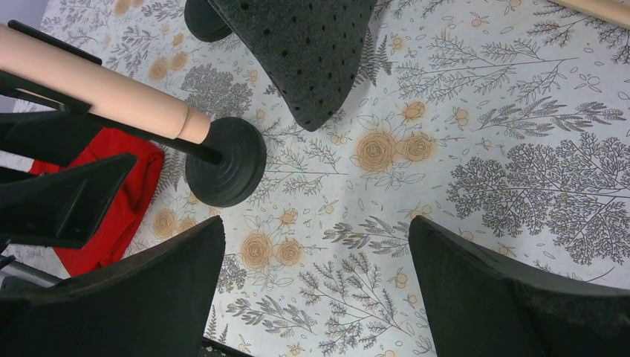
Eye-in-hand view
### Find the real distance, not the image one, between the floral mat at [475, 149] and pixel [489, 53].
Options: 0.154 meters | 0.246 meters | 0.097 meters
0.097 meters

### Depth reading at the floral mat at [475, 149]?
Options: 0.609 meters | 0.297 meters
0.297 meters

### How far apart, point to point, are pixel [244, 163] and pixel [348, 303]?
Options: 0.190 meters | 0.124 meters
0.190 meters

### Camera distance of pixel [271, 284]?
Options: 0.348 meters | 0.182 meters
0.348 meters

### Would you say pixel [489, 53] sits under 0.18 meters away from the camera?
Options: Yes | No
No

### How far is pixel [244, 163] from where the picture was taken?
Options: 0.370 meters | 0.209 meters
0.370 meters

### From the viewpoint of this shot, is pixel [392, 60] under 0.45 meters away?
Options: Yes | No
Yes

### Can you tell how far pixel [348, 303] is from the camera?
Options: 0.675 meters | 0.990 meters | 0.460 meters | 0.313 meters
0.313 meters

